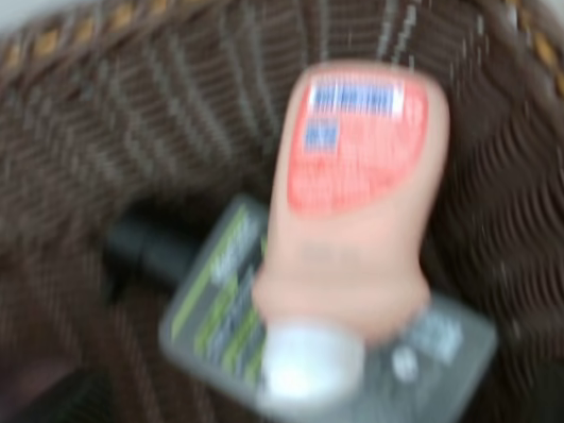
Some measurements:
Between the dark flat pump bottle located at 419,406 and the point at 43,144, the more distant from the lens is the point at 43,144.
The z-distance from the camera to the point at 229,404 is 250 mm.
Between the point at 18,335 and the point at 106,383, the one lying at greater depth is the point at 18,335.
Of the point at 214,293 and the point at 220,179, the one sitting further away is the point at 220,179.
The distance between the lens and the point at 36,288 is 268 mm.
